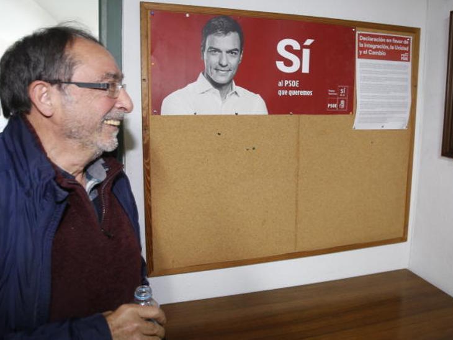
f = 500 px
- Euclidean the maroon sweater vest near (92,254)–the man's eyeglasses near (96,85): 32.3 cm.
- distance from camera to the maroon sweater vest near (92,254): 95.7 cm.
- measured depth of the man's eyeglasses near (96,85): 96.0 cm.
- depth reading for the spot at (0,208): 83.7 cm.
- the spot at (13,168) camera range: 86.6 cm.
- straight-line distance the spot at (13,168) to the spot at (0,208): 7.3 cm.
